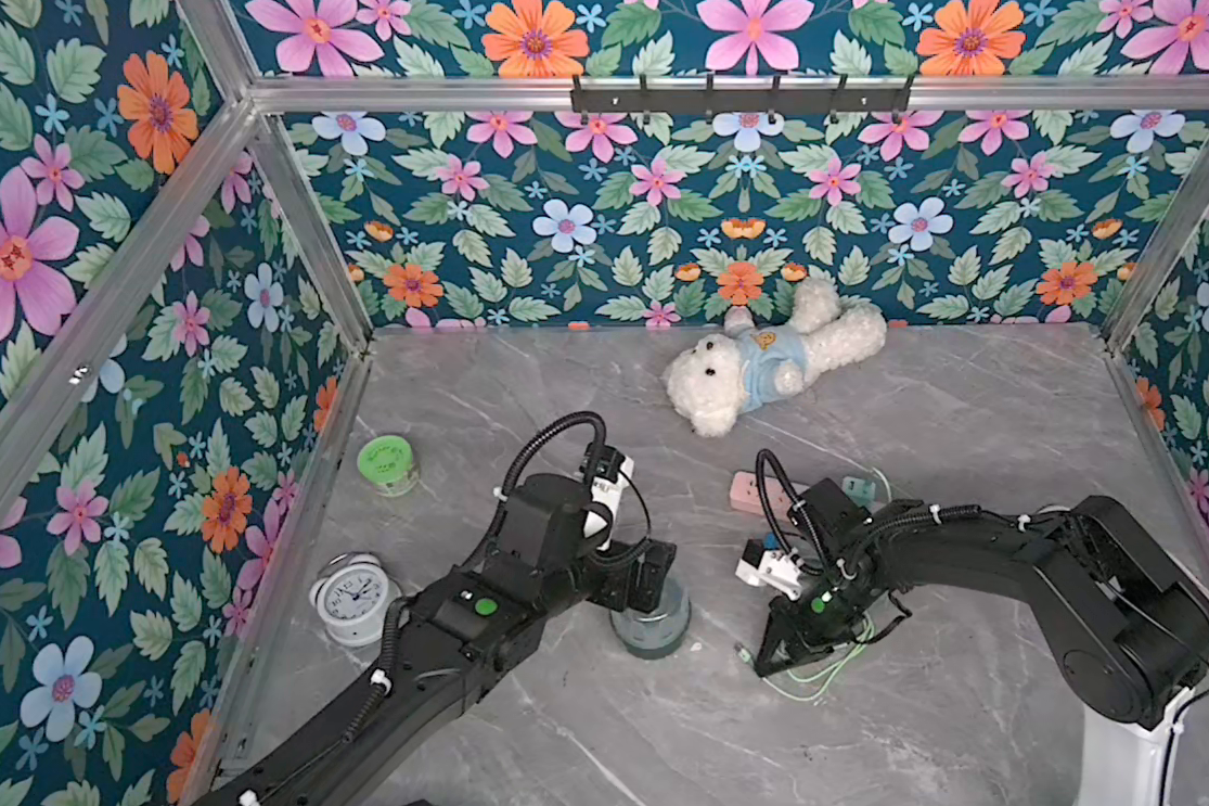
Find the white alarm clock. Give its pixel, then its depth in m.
(352, 592), 0.923 m
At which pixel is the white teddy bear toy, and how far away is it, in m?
(712, 379), 1.060 m
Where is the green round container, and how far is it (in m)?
(385, 464), 1.019 m
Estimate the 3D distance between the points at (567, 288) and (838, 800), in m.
0.783
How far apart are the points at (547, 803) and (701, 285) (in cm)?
72.3
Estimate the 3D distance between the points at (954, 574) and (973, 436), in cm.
51.2
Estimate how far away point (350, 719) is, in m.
0.490
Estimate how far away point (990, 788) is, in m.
0.819
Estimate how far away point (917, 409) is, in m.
1.139
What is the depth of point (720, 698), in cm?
88.0
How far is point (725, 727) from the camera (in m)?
0.863
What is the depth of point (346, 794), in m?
0.464
